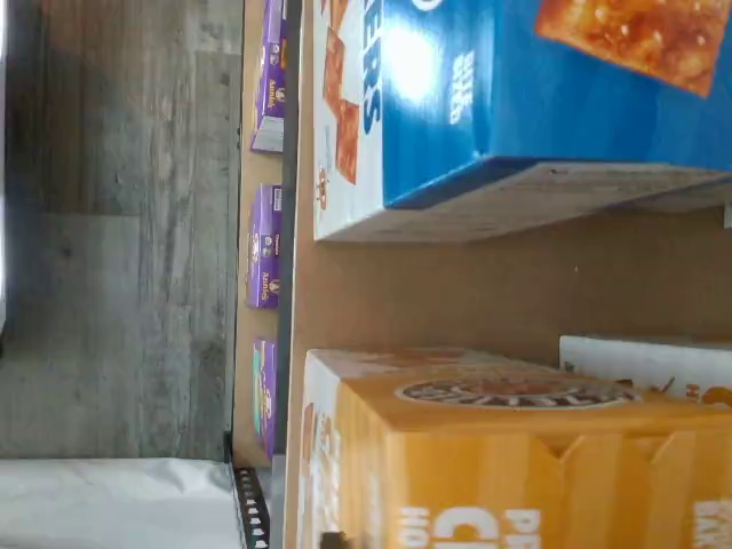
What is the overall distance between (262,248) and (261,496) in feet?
0.960

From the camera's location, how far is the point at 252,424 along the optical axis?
0.964 metres

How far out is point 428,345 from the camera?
0.338 metres

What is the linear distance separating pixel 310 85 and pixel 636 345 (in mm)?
188

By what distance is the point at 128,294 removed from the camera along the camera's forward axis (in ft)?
3.253

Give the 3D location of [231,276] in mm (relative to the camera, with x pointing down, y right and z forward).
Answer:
(-16, -215, 1027)

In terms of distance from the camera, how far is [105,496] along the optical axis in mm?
922

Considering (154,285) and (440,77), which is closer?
(440,77)

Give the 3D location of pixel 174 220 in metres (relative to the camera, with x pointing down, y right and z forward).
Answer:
(-0.097, -0.294, 1.009)

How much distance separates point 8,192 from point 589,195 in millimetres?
970

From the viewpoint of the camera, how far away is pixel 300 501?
0.307 meters

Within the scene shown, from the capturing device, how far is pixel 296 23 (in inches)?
14.30

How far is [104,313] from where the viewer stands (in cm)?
98.3

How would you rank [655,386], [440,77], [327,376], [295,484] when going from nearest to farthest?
[440,77] < [327,376] < [655,386] < [295,484]

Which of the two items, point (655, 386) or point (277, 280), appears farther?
point (277, 280)

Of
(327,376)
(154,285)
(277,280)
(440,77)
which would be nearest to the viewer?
(440,77)

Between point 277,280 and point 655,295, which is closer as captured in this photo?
point 655,295

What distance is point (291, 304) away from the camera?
13.82 inches

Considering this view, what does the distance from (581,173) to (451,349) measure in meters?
0.197

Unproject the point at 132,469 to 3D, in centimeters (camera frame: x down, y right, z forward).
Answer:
(24.7, -33.0, 94.1)

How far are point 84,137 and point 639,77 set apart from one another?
3.247 ft

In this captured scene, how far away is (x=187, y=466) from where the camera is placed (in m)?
0.968

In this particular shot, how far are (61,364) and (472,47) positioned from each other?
0.964m
